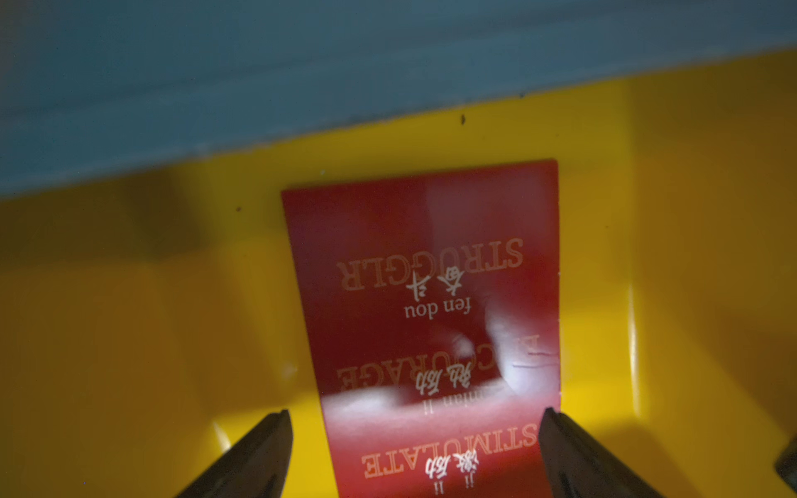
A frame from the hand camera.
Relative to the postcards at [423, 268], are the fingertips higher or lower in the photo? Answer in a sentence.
In the photo, the fingertips appear lower than the postcards at [423, 268].
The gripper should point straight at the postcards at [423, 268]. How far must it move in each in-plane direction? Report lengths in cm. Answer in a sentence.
Aligning the claw with the postcards at [423, 268] in the tool frame takes 0.6 cm right and 4.0 cm up.
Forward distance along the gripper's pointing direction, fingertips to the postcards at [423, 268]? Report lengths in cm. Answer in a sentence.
The forward offset of the postcards at [423, 268] from the gripper's fingertips along the tool axis is 2.8 cm.
